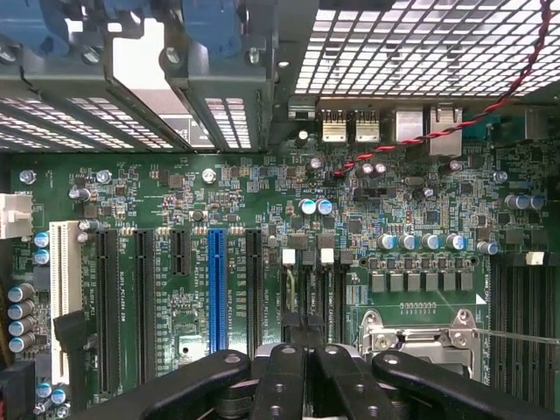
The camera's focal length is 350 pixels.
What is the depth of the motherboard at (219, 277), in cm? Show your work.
Actual size ≈ 27.9 cm
Edge pixels: (20, 287), (531, 263)
Apparent size = √((531 − 20)² + (287 − 263)²) = 512 px
Depth = focal length × actual size / apparent size = 350 × 27.9 / 512 = 19.1 cm
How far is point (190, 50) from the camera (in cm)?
8.6
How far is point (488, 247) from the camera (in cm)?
19.5
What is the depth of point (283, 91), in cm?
15.4
